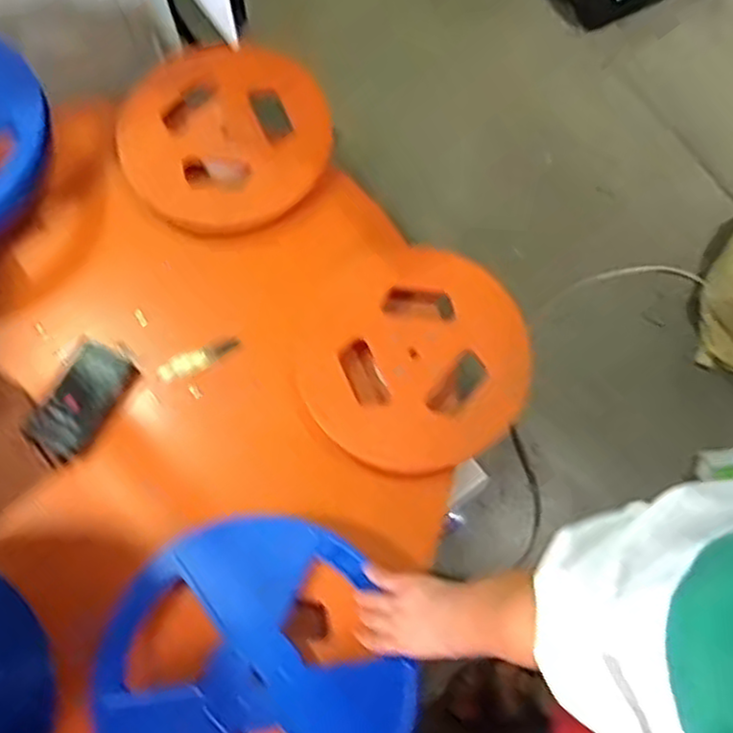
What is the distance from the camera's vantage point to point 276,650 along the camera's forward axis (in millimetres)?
772

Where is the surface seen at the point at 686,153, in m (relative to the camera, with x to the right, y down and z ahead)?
(0.648, -0.430, 1.529)

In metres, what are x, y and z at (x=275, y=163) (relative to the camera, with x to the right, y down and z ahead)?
(-0.115, -0.257, 0.954)

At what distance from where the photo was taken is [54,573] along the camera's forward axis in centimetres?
83.5

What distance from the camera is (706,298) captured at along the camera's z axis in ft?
4.764

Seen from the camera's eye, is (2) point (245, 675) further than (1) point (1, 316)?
No

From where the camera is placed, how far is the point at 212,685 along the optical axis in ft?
2.492

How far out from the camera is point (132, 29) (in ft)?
4.050

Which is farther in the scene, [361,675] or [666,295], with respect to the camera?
[666,295]

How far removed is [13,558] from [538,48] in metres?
1.592

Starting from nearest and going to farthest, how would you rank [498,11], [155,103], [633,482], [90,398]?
[90,398] → [155,103] → [633,482] → [498,11]

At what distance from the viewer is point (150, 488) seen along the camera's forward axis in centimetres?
91.0

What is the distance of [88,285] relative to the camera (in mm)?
938

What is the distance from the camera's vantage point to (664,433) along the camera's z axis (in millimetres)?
1409

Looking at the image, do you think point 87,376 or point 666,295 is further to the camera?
point 666,295

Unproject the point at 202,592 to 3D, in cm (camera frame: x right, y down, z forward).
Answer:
(-17.0, 23.5, 78.5)

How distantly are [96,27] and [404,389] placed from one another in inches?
31.45

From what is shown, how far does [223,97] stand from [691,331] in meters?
0.973

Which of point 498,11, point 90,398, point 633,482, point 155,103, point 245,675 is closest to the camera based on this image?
point 245,675

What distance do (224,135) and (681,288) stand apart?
0.954m

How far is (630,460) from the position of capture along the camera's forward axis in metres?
1.401

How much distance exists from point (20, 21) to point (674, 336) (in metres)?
1.237

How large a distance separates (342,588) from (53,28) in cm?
93.8
